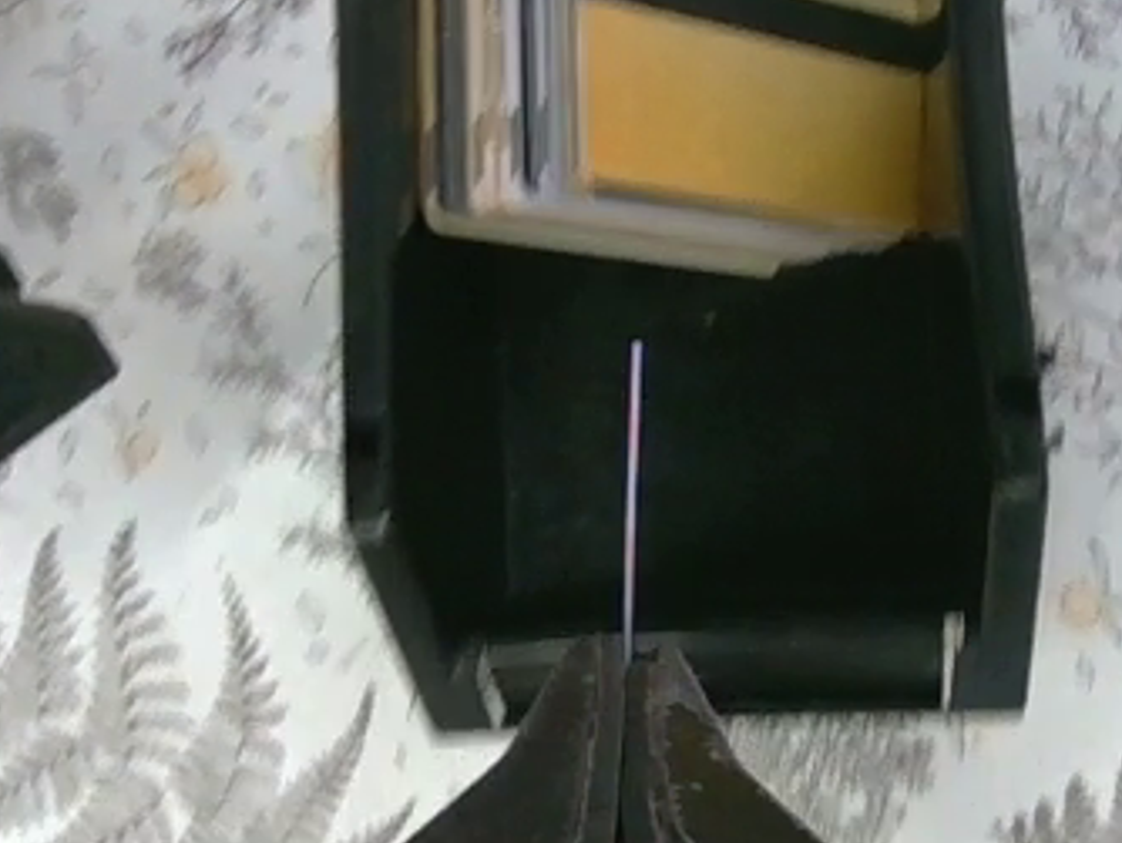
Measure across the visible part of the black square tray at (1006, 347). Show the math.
Actual size ≈ 11.9 cm
Edges: (341, 253), (1018, 210)
Size in pixels = sqrt((1018 - 341)^2 + (253 - 210)^2) = 678 px
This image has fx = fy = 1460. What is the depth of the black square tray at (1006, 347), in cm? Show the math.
Depth = focal length * actual size / size in pixels = 1460 * 11.9 / 678 = 25.6 cm
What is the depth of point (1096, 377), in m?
0.32
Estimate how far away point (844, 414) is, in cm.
32.3
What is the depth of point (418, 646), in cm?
27.9
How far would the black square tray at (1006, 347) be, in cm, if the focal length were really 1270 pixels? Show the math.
Depth = focal length * actual size / size in pixels = 1270 * 11.9 / 678 = 22.3 cm
